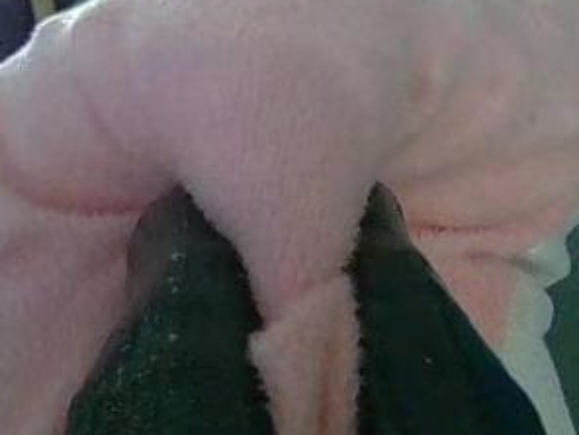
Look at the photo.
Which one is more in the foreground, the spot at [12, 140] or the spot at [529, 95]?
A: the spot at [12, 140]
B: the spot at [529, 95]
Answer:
A
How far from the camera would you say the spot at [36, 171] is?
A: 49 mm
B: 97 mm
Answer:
B
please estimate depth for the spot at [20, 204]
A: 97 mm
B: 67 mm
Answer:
A
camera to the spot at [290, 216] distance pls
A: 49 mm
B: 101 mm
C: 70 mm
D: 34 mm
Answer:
C
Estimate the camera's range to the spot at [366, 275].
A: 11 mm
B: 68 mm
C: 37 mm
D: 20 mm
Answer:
B
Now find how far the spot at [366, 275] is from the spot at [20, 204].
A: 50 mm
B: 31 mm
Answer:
A
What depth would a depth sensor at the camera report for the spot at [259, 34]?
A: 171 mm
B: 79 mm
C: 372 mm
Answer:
B
